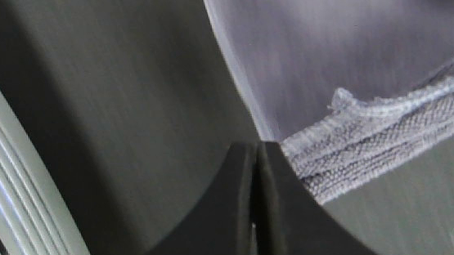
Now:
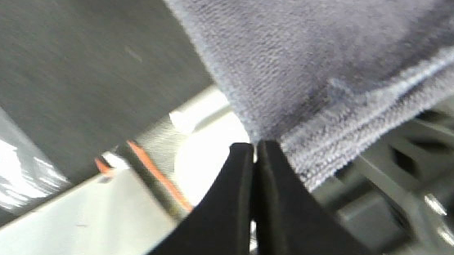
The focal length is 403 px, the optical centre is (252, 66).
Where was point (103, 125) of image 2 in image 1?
out of view
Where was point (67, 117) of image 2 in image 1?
out of view
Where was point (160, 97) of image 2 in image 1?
out of view
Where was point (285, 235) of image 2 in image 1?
on the gripper
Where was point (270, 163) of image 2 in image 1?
on the gripper
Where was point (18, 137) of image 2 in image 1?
out of view
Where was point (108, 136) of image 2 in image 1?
out of view
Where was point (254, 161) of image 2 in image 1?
on the gripper
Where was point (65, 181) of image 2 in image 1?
out of view
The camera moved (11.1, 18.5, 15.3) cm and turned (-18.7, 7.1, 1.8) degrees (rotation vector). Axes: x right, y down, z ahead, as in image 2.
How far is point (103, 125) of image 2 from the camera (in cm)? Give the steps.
Match in image 1: out of view, so can't triangulate
Depth by eye ≈ 27.1 cm
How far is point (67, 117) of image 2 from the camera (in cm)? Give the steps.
Match in image 1: out of view, so can't triangulate
Depth by eye ≈ 26.3 cm
